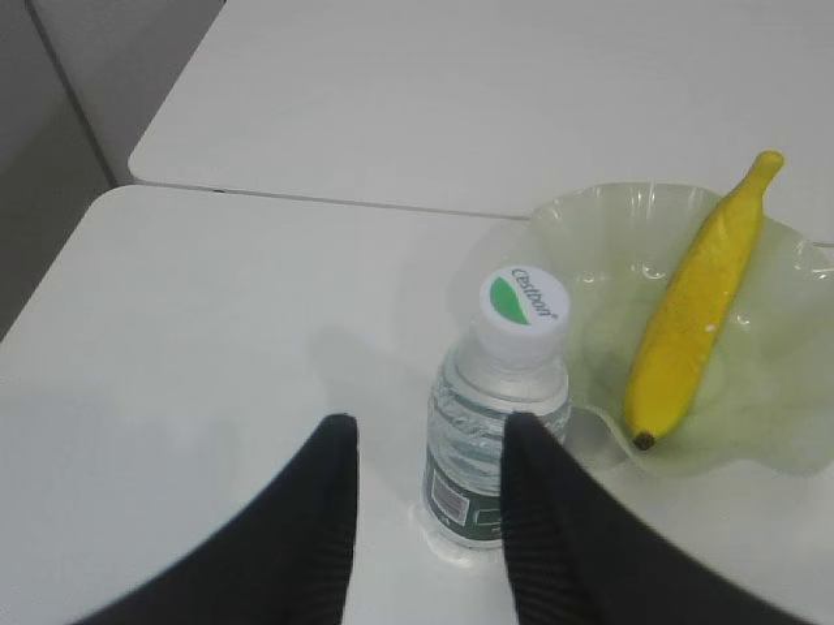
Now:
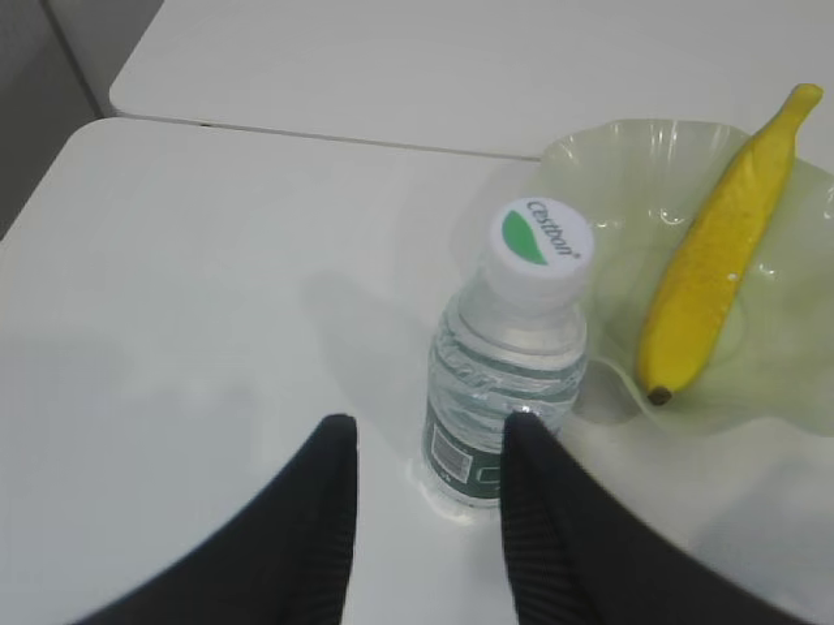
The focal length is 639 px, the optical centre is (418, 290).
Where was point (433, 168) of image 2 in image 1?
[430, 228]
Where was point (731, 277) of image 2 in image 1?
[709, 328]
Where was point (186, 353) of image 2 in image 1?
[200, 405]
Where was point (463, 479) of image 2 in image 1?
[461, 522]
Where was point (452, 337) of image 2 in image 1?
[449, 388]
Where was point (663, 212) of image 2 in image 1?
[645, 268]
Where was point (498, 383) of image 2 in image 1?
[490, 429]
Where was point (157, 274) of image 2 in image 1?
[172, 331]
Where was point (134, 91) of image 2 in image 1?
[154, 158]
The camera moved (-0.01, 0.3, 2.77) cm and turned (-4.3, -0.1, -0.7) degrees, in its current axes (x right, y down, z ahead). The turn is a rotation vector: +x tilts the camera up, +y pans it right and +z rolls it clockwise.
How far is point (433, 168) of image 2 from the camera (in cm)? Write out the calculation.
Match in image 1: (430, 228)
Lens distortion: small
With the camera's turn undone = (430, 228) rotated by (4.3, 0.1, 0.7) degrees = (432, 179)
Shift in y = 179 − 168 = 11 px
Pixels from centre = 179 − 290 = -111 px
Depth = (focal length × move down − pixels from centre × move ahead) / shift = (639 × 0.3 − (-111) × 2.77) / 11 = (191.7 − (-307.47)) / 11 = 499.17 / 11 = 45.4 cm
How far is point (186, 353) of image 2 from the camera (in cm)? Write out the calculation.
Match in image 1: (200, 405)
Lens distortion: small
With the camera's turn undone = (200, 405) rotated by (4.3, 0.1, 0.7) degrees = (202, 353)
Shift in x = 202 − 186 = 16 px
Pixels from centre = 202 − 418 = -216 px
Depth = (focal length × move right − pixels from centre × move ahead) / shift = (639 × (-0.01) − (-216) × 2.77) / 16 = (-6.39 − (-598.32)) / 16 = 591.93 / 16 = 37.0 cm
